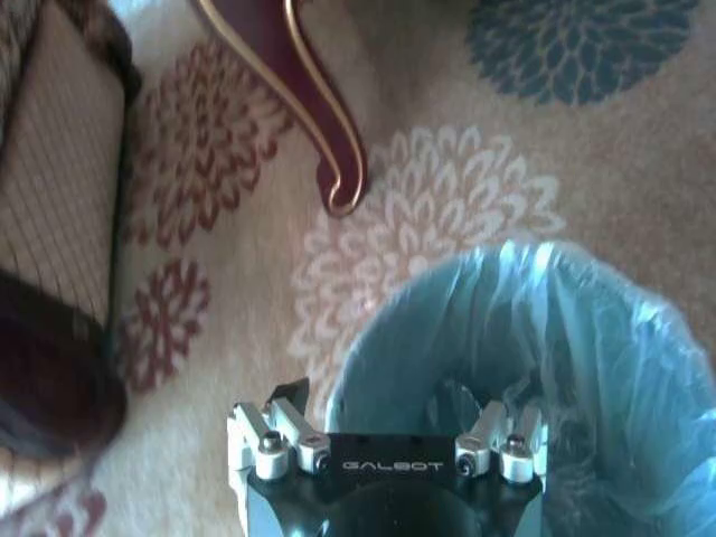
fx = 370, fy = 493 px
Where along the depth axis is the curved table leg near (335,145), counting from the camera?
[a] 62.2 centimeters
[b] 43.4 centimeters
a
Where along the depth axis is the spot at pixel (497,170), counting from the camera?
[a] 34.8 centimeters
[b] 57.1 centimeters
b
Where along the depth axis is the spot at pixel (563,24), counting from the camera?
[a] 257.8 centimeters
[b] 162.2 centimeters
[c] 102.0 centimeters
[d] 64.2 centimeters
d
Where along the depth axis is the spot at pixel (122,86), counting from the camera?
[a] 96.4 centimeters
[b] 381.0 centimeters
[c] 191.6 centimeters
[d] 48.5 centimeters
a
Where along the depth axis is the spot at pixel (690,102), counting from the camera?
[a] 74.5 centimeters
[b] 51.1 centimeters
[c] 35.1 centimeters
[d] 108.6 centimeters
b
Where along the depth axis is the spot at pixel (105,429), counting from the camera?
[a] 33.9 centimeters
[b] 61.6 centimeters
b
